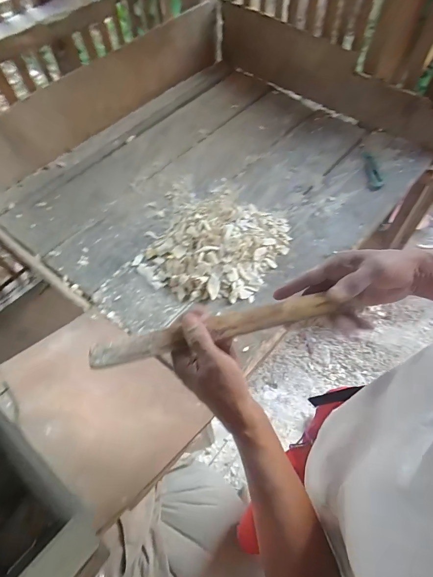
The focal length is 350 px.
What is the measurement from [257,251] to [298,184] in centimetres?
26.0

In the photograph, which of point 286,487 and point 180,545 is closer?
point 286,487

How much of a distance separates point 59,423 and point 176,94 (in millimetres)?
971

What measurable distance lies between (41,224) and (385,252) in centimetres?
75.6

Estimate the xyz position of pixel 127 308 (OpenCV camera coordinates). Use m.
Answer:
(-0.171, 0.038, 0.662)

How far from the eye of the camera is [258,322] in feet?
1.294

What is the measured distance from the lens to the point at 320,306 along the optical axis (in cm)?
40.4

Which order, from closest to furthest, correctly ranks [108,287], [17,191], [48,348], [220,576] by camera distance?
[48,348], [108,287], [220,576], [17,191]

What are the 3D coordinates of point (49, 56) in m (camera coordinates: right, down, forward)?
(-0.443, -0.616, 0.919)

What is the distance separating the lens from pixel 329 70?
91.5 cm

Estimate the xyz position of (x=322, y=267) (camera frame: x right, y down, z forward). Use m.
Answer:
(0.128, -0.026, 0.418)

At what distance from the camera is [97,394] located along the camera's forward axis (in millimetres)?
549

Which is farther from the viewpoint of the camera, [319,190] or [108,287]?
[319,190]

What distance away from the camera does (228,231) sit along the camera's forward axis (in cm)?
69.7

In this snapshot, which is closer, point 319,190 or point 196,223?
point 196,223

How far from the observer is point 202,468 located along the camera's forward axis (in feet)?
3.101

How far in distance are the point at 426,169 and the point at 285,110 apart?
16.10 inches

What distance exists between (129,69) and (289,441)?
1.382 m

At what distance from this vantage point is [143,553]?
2.353 feet

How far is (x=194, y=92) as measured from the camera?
1069 millimetres

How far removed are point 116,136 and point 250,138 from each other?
384 millimetres

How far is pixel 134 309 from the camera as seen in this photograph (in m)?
0.661

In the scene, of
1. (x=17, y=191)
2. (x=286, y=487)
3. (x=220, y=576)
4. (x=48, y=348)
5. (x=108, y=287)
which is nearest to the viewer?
(x=286, y=487)
